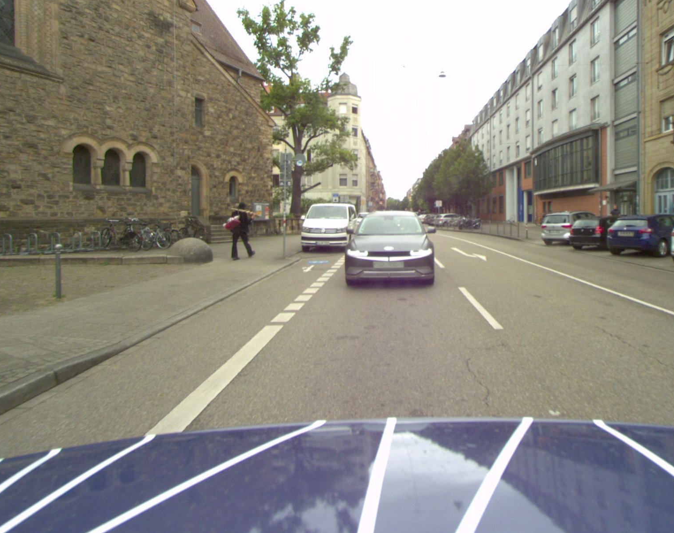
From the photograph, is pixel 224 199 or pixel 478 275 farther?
pixel 224 199

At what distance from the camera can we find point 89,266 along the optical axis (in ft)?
38.0

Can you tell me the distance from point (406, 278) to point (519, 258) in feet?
26.2

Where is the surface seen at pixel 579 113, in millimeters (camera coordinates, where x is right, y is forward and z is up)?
(18860, 27687, 11768)

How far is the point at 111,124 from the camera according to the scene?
621 inches

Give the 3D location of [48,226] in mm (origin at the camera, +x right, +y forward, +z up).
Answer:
(-9212, 14541, 1412)

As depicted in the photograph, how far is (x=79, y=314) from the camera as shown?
7.29 m

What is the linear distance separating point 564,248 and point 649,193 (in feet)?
25.6

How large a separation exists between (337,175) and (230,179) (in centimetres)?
3733

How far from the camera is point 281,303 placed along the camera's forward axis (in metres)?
8.00

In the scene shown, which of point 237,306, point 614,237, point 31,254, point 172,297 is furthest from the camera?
point 31,254

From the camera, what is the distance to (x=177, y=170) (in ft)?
59.8

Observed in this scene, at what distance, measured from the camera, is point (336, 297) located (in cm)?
828

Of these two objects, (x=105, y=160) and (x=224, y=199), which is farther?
(x=224, y=199)

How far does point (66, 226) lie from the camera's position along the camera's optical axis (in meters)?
14.9

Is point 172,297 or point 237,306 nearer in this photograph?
point 237,306

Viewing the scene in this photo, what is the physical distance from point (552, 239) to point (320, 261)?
37.9 feet

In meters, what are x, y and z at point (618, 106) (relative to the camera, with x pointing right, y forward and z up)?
(18.48, 22.97, 10.33)

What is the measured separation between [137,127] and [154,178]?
206 centimetres

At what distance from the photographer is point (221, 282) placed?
10288mm

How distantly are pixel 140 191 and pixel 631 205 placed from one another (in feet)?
87.3

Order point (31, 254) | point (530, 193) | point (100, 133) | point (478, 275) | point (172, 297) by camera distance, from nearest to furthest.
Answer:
point (172, 297) < point (478, 275) < point (31, 254) < point (100, 133) < point (530, 193)

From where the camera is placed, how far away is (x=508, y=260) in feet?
45.0
